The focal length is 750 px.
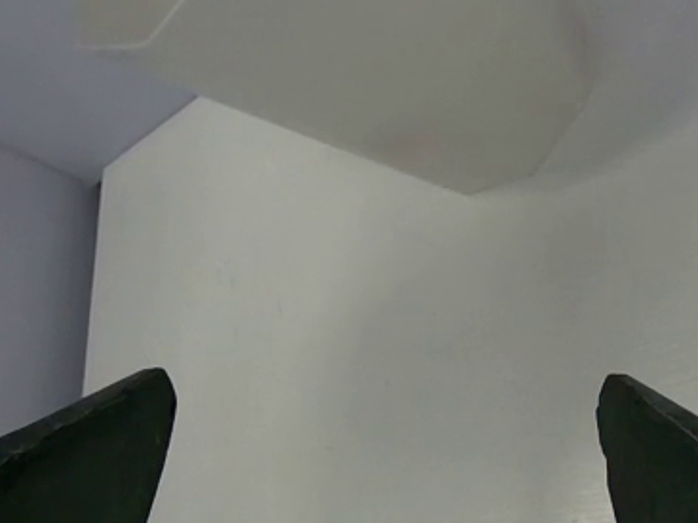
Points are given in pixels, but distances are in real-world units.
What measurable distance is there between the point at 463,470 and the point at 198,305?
1.254 feet

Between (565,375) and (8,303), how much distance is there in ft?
2.415

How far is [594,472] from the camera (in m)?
0.433

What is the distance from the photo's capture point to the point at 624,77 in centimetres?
49.2

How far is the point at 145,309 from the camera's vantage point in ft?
2.838

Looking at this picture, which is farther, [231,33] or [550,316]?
[550,316]

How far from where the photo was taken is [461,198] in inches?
22.36

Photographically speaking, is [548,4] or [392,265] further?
[392,265]

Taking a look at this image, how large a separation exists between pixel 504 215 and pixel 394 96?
0.518ft

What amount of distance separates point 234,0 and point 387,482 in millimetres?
357

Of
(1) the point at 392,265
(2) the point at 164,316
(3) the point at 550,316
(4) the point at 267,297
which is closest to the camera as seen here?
(3) the point at 550,316

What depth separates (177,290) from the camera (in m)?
0.828

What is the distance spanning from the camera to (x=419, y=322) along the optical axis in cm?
56.6

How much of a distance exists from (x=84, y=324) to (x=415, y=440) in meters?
0.614

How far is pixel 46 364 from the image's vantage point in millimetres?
953

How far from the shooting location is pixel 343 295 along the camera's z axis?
634 mm

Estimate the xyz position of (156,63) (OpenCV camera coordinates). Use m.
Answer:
(-0.092, -0.095, 0.372)

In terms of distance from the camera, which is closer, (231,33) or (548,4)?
(231,33)

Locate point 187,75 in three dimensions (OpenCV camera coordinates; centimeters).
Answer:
(-7.9, -9.2, 38.1)

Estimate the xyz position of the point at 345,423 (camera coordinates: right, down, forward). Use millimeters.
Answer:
(-2, 129, 593)

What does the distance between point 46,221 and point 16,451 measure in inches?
38.80

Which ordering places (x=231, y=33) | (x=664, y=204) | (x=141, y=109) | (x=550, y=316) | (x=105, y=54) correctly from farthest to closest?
(x=141, y=109) → (x=550, y=316) → (x=664, y=204) → (x=105, y=54) → (x=231, y=33)

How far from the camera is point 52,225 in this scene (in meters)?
1.025
